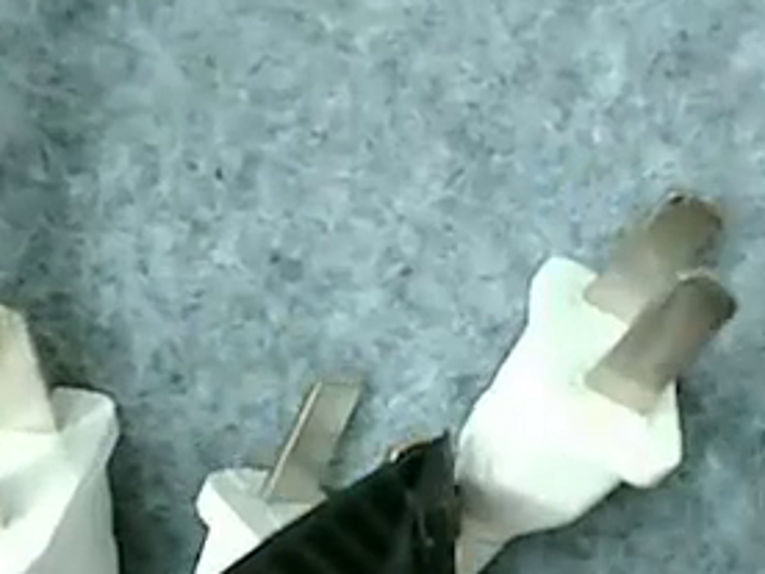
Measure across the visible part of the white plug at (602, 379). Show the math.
Real span ≈ 3.7 cm
Endpoints: (530, 532), (690, 194)
Apparent span = √((690 - 530)² + (532 - 194)²) = 374 px
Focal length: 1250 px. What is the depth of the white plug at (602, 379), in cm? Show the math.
Depth = focal length · real span / apparent span = 1250 · 3.7 / 374 = 12.4 cm
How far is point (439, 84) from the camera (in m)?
0.115
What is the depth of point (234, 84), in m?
0.115
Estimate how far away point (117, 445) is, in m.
0.132
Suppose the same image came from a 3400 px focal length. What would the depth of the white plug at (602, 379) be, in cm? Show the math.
Depth = focal length · real span / apparent span = 3400 · 3.7 / 374 = 33.6 cm
